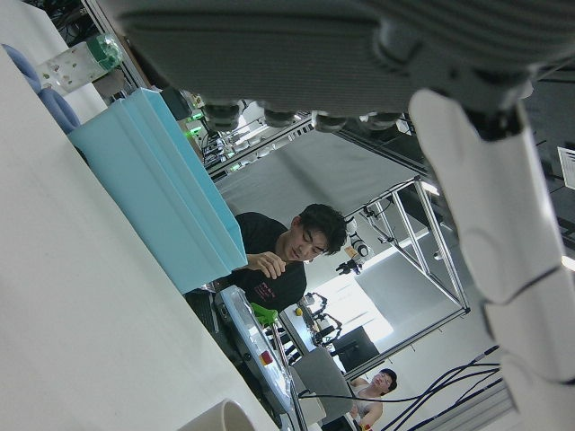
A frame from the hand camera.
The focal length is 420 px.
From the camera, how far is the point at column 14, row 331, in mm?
298 millimeters
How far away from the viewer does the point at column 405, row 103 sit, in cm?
8.8 centimeters
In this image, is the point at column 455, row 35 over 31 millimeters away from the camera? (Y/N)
Y
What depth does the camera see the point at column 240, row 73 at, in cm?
8.4 centimeters
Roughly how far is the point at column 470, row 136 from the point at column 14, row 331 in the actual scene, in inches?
13.2 inches
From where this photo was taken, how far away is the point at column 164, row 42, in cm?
8.0 centimeters
